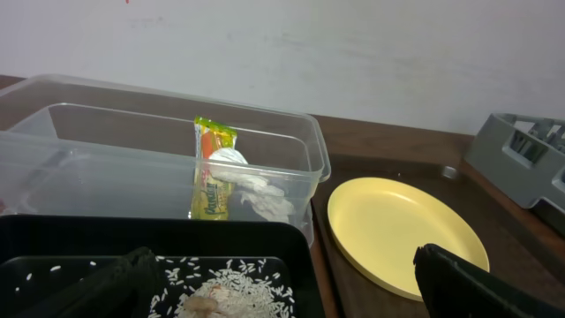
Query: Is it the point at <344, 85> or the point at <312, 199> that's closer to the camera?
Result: Of the point at <344, 85> and the point at <312, 199>, the shallower in depth is the point at <312, 199>.
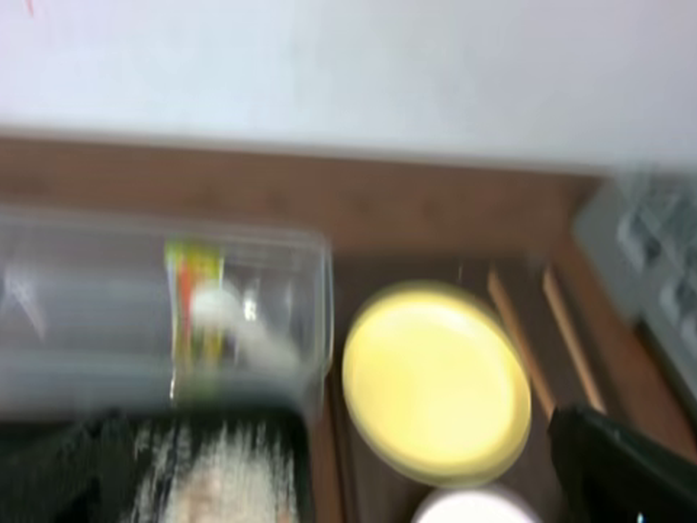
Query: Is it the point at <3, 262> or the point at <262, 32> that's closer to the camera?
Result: Of the point at <3, 262> and the point at <262, 32>, the shallower in depth is the point at <3, 262>.
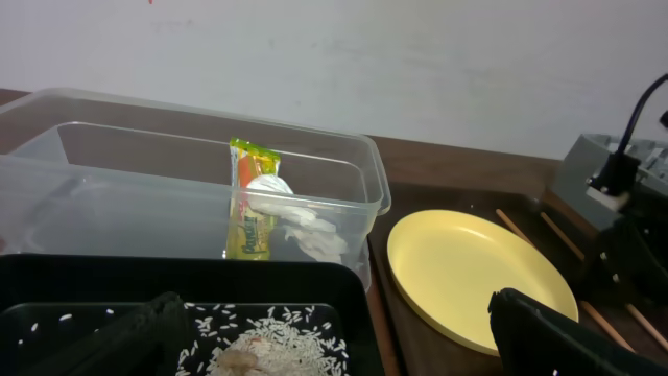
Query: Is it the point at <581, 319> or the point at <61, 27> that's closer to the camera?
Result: Of the point at <581, 319> and the point at <61, 27>, the shallower in depth is the point at <581, 319>.
